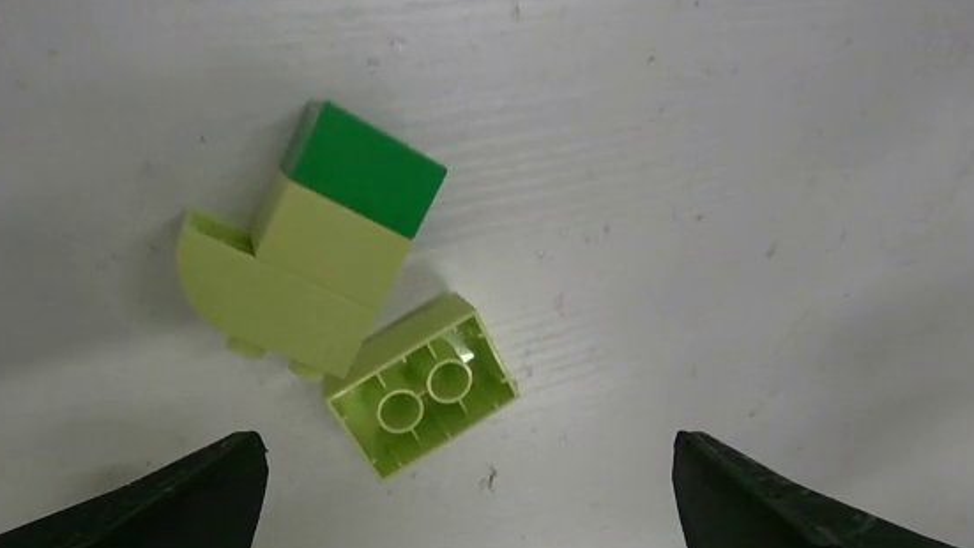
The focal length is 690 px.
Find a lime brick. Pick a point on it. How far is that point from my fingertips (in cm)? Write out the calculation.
Where the fingertips would meet: at (463, 447), depth ~ 14.9 cm
Lime brick: at (303, 234), depth ~ 15.6 cm
Forward = object depth - fingertip depth = 15.6 - 14.9 = 0.7 cm
Right of the fingertips ~ -3.7 cm
Down from the fingertips ~ -4.7 cm
Distance = sqrt(forward**2 + right**2 + down**2) = sqrt(0.7**2 + (-3.7)**2 + (-4.7)**2) = 6.0 cm
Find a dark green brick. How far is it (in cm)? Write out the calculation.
Pixel: (338, 158)
Opposite edges: (344, 206), (381, 133)
Span in the image = sqrt((381 - 344)**2 + (206 - 133)**2) = 82 px
Physical span ~ 1.8 cm
Depth = focal length * physical span / span in the image = 690 * 1.8 / 82 = 15.1 cm
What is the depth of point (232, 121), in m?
0.17
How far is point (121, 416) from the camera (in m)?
0.19
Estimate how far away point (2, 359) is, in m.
0.17
